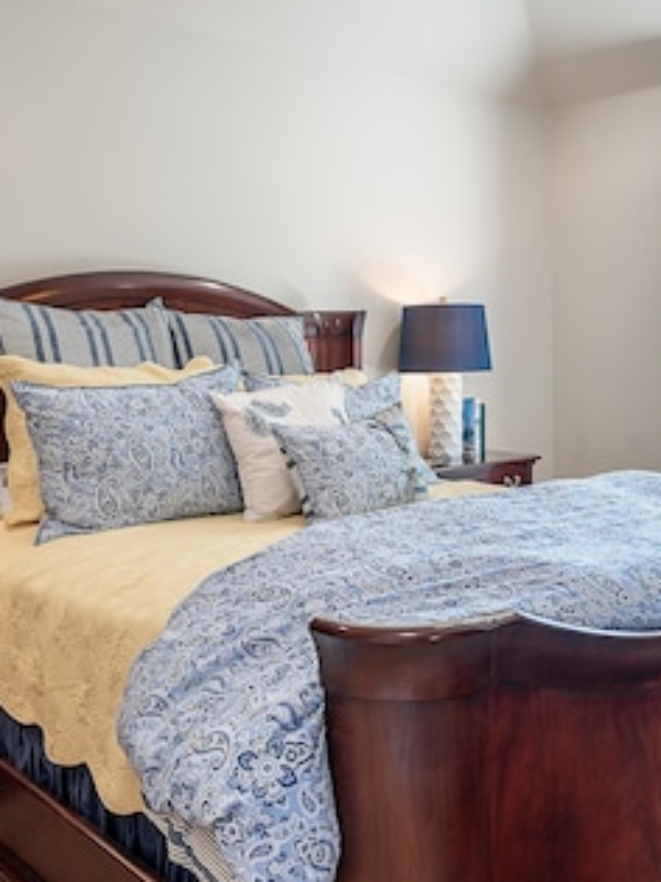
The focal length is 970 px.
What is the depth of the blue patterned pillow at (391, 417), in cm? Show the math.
Edge pixels: (379, 375), (422, 490)
Real size ≈ 38.6 cm
Size in pixels = sqrt((422 - 379)^2 + (490 - 375)^2) = 123 px
Depth = focal length * real size / size in pixels = 970 * 38.6 / 123 = 304.4 cm
